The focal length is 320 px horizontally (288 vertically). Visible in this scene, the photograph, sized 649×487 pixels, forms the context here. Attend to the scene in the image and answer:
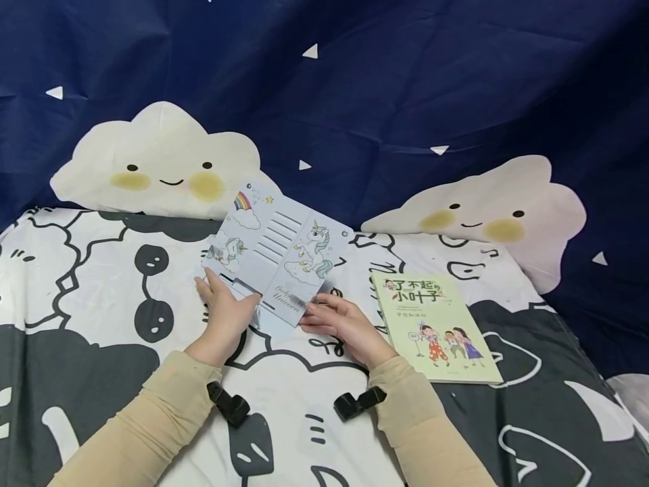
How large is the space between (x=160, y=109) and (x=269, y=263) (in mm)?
332

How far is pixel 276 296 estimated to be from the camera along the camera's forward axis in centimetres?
52.1

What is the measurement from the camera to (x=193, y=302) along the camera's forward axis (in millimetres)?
508

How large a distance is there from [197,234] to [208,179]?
0.127 metres

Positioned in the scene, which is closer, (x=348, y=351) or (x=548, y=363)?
(x=348, y=351)

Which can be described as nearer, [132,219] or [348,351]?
[348,351]

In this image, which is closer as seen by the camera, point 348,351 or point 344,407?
point 344,407

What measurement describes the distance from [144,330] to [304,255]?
0.273 m

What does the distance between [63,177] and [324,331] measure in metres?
0.581

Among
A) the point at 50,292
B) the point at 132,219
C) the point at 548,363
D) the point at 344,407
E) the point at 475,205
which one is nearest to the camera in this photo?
the point at 344,407

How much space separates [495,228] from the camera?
0.752m

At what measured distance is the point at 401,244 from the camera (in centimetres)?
73.4

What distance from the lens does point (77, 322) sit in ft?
1.437

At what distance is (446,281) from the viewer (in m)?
0.645

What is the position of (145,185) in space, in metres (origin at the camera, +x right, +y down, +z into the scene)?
(-0.365, -0.134, 0.615)

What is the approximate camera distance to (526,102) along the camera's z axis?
1.689 feet

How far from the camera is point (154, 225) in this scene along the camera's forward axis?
0.632 meters

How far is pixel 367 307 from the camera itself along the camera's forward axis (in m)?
0.573

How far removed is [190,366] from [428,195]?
2.126 feet

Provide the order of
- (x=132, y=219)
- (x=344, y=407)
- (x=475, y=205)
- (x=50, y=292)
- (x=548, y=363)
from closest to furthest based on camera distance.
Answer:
1. (x=344, y=407)
2. (x=50, y=292)
3. (x=548, y=363)
4. (x=132, y=219)
5. (x=475, y=205)

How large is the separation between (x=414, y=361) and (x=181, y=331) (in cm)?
34.9

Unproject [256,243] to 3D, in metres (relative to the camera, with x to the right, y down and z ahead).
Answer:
(-0.114, 0.000, 0.533)

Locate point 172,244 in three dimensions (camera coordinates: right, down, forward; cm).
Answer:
(-29.9, 0.2, 59.9)
